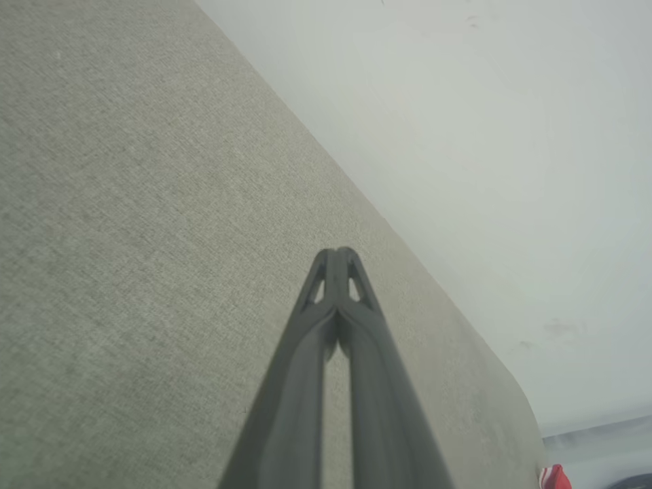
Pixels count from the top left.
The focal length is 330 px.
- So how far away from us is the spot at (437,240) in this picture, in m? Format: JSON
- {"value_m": 0.736}
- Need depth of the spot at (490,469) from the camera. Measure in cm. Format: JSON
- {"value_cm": 36.2}
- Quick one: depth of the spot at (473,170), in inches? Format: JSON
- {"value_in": 24.8}
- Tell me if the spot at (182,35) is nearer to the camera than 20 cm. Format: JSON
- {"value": false}
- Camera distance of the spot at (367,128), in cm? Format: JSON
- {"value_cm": 62.5}
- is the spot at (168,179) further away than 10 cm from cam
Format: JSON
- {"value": true}
